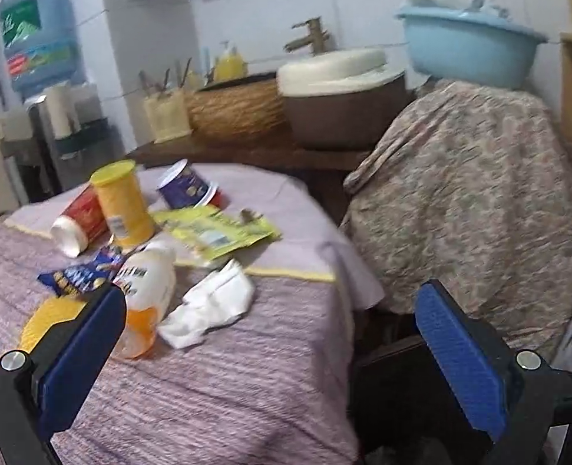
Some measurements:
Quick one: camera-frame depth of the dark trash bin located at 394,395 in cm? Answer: 50.3 cm.
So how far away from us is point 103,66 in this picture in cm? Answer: 99.0 cm.
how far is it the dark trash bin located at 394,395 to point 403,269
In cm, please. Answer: 30.3 cm.
